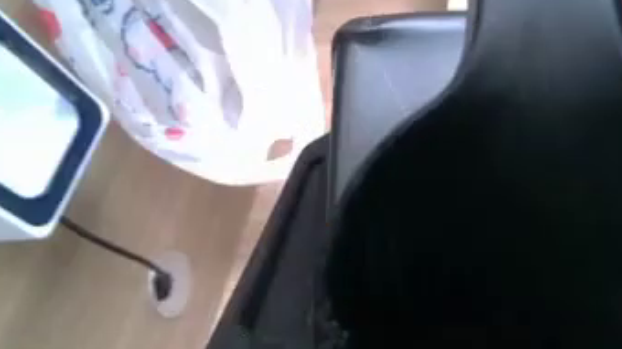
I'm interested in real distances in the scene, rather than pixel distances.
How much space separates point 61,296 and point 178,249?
0.14m

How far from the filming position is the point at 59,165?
0.35 m

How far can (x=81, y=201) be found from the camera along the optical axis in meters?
0.46

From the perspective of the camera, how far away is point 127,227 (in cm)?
50.3

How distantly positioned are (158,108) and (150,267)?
13.4 centimetres

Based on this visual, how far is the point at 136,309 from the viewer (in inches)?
20.31

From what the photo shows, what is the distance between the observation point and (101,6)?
0.46 meters

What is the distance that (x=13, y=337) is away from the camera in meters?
0.41

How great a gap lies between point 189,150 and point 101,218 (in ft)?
0.27

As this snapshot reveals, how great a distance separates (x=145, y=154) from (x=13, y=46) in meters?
0.20

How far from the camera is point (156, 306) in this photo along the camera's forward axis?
1.762 ft

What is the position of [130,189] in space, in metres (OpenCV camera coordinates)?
(-0.143, 0.011, 0.507)

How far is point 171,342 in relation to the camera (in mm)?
556

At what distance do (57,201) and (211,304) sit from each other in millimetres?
294

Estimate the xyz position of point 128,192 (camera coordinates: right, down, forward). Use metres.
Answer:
(-0.144, 0.014, 0.505)

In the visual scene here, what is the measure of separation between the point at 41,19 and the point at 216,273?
0.982 ft

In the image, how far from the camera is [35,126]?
340 mm

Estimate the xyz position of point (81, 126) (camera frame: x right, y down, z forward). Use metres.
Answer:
(-0.129, -0.027, 0.361)
